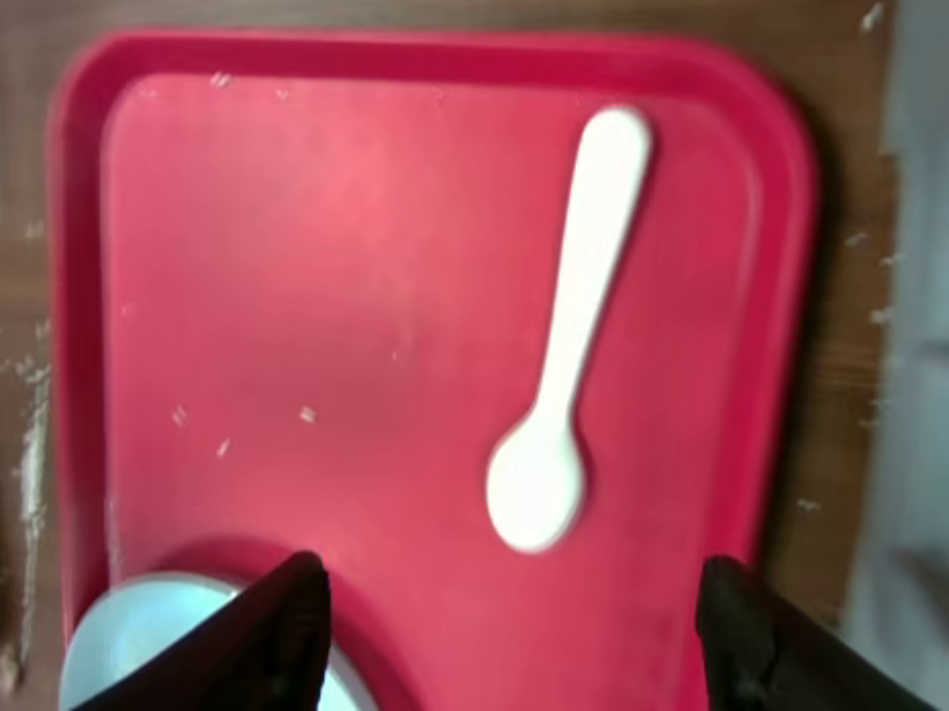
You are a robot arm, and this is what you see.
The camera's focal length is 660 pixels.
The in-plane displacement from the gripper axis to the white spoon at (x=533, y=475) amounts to 0.7 cm right and 7.2 cm down.
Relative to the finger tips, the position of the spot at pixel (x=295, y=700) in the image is lower.
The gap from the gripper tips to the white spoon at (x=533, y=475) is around 14.6 cm.
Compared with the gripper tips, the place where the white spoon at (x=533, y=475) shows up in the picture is higher.
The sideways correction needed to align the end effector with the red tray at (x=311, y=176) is 7.9 cm left.
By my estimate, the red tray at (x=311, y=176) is 25.4 cm from the camera.
